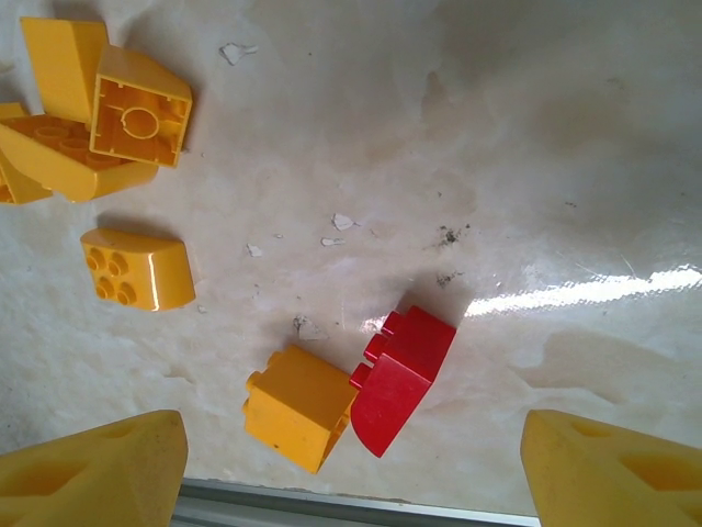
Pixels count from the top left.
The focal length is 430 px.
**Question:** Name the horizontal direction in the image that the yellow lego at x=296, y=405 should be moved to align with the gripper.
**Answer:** right

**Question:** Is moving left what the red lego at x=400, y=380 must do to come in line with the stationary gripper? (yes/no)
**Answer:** yes

